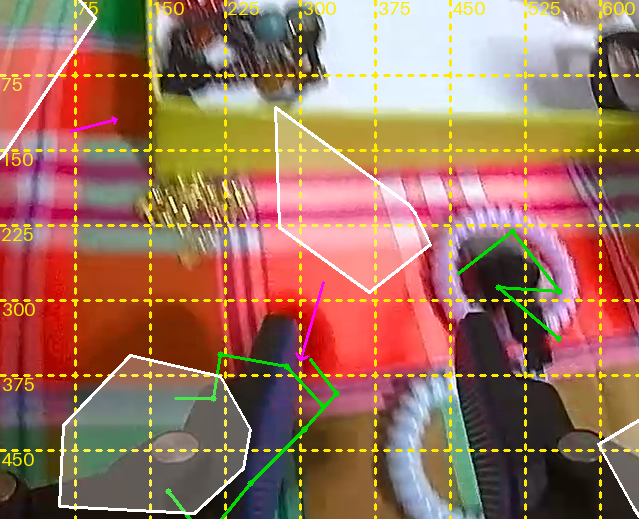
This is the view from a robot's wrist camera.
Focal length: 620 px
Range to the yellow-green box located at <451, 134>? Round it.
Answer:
19 cm.
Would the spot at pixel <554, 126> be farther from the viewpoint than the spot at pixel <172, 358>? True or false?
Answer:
true
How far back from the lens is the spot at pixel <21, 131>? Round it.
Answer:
That's 18 cm.
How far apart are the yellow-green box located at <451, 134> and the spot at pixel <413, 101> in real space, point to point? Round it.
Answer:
4 cm
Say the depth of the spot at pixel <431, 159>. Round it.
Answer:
I'd say 21 cm.
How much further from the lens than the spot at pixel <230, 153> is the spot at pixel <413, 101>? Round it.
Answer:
5 cm behind.
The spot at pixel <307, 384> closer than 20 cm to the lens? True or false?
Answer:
true
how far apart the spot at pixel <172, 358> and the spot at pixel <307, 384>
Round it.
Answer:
4 cm
